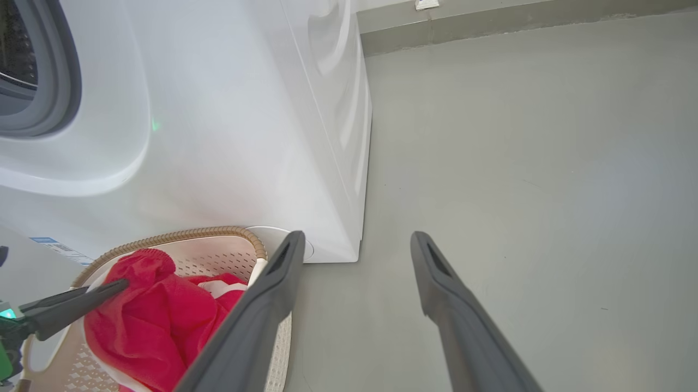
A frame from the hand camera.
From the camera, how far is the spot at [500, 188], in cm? 48.2 centimeters.
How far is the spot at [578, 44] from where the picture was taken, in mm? 703 millimeters.
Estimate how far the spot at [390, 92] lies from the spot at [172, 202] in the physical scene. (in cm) 63.8 centimeters.
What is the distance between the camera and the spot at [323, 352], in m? 0.385 meters.
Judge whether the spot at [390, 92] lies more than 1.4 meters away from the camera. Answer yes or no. No.
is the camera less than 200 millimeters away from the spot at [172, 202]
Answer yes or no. No.
